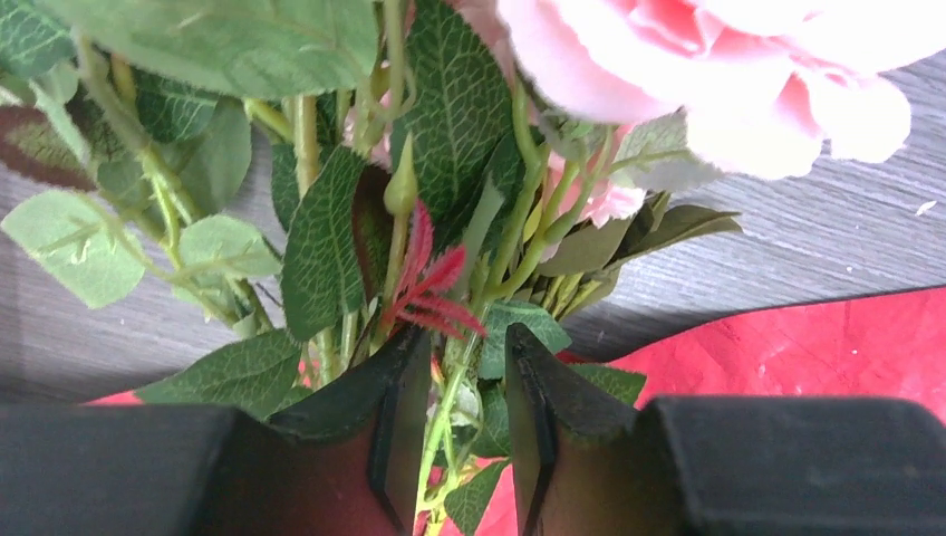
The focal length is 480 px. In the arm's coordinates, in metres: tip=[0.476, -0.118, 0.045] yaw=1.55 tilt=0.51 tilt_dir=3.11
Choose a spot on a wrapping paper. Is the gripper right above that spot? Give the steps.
Wrapping paper: at (852, 346)
Where the gripper would land: (464, 328)
Error right in the image ≈ 0.139 m
Error up in the image ≈ -0.018 m
Image right, in the arm's axes = (cos(yaw), sin(yaw)) = (cos(1.55), sin(1.55)) = (0.021, 1.000)
Image up, in the arm's axes = (-sin(yaw), cos(yaw)) = (-1.000, 0.021)
Move = error right · image right + error up · image up = 0.139 · (0.021, 1.000) + (-0.018) · (-1.000, 0.021) = (0.021, 0.139) m
Target = tip + move = (0.476, -0.118) + (0.021, 0.139) = (0.497, 0.021) m
Distance to move = √(0.021² + 0.139²) = 0.141 m
Lined up (within 0.02 m)? 0.141 ≥ 0.02, so no
